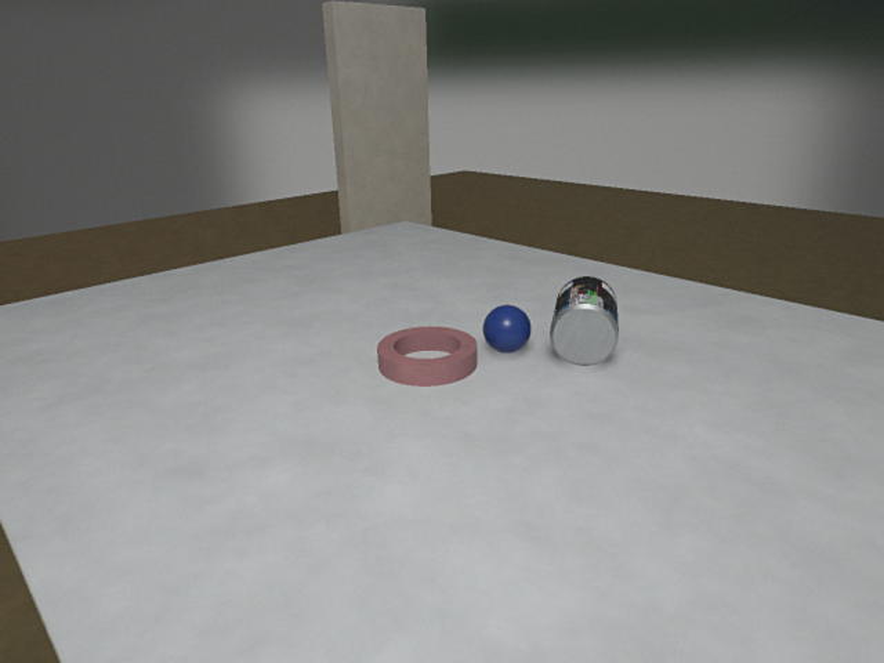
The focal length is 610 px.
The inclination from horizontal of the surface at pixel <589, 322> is 90 degrees.
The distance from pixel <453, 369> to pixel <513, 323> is 9 cm.
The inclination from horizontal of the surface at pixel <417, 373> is 89 degrees.
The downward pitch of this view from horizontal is 22 degrees.
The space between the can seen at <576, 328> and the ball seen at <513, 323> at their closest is 2 cm.
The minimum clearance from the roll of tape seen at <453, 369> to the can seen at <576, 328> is 8 cm.
